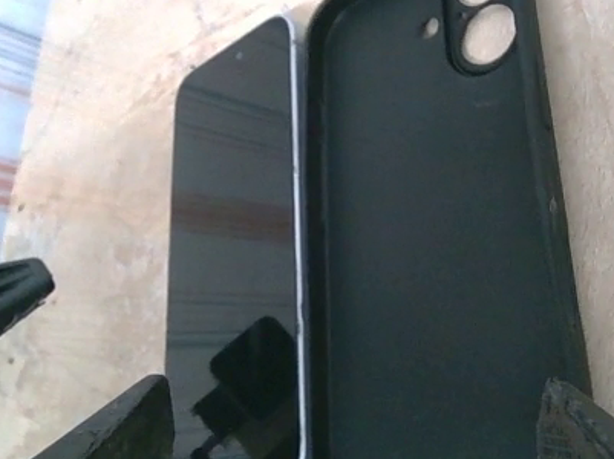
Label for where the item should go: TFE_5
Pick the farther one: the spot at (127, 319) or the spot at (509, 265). Of the spot at (127, 319) and the spot at (509, 265), the camera is farther from the spot at (127, 319).
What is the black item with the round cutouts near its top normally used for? It is normally used to protect a phone from knocks and scratches.
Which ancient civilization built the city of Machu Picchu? The Inca
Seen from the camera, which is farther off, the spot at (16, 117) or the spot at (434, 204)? Of the spot at (16, 117) and the spot at (434, 204), the more distant from the viewpoint is the spot at (16, 117).
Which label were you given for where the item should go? TFE_5
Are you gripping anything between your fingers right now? No, nothing appears to be gripped between my fingers.
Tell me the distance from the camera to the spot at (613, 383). The estimated depth of the spot at (613, 383) from the camera is 114 mm.
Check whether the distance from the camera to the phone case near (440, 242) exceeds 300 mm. no
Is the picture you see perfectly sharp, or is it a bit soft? The picture is a bit soft and grainy rather than perfectly sharp.
